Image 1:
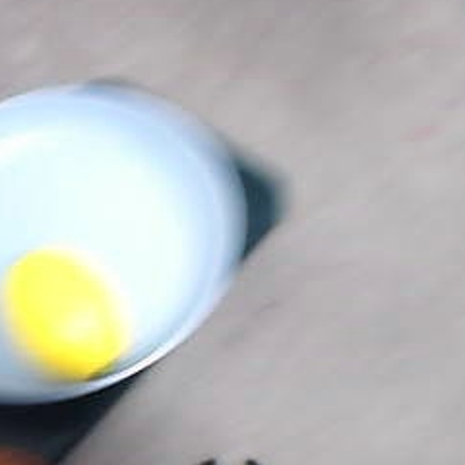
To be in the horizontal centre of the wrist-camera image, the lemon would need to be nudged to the right.
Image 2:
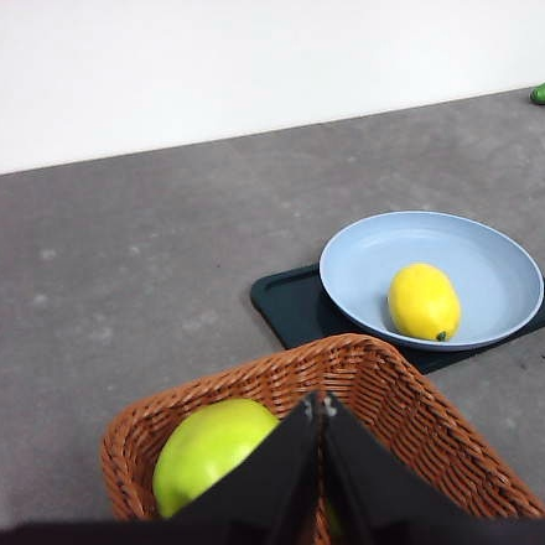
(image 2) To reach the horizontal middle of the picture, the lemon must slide left.
